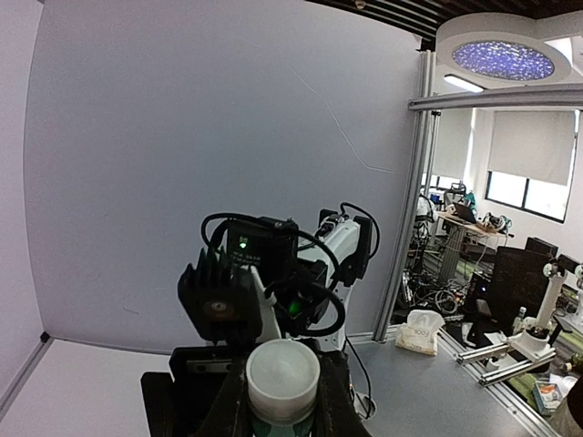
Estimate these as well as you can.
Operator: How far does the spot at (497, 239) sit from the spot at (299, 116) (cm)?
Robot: 288 cm
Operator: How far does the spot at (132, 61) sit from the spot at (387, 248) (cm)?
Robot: 84 cm
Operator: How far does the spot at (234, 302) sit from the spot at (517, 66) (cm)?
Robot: 357 cm
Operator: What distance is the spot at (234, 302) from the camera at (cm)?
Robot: 15 cm
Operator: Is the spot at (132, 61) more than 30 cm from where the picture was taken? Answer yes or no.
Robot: yes
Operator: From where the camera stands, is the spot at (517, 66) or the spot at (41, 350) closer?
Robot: the spot at (41, 350)
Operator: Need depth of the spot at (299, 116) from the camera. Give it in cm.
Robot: 72 cm
